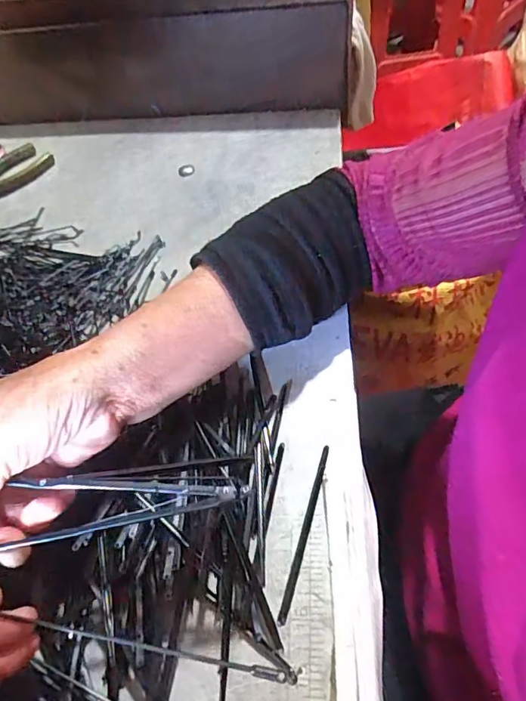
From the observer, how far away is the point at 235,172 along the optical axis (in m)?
0.476

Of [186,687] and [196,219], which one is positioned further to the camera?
[196,219]

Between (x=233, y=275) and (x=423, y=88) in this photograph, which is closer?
(x=233, y=275)

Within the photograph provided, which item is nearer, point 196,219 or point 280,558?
point 280,558

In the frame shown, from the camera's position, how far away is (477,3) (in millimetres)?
2178

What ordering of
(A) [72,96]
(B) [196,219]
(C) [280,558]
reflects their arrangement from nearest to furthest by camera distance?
(C) [280,558] < (B) [196,219] < (A) [72,96]

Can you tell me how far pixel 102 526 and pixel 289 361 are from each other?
167mm

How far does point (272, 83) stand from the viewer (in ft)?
1.788

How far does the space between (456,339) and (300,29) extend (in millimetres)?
413

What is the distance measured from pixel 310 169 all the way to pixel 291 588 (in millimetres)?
373

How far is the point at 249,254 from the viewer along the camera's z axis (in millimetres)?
287

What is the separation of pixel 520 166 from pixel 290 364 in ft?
0.580

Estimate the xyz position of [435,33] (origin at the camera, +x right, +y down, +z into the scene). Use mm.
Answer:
(748, -1374, 2123)

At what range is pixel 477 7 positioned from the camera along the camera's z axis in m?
2.176

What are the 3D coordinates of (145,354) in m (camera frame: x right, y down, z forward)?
(-0.060, 0.002, 0.252)

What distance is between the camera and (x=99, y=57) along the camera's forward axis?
512mm

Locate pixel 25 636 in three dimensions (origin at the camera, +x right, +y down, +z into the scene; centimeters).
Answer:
(-9.8, 11.8, 20.2)

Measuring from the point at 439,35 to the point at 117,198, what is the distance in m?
2.261

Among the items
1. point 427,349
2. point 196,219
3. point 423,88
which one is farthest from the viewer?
point 423,88

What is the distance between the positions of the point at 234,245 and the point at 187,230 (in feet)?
0.511

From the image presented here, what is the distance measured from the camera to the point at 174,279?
1.306ft

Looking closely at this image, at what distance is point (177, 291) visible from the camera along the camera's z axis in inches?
10.92

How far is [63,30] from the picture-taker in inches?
19.43
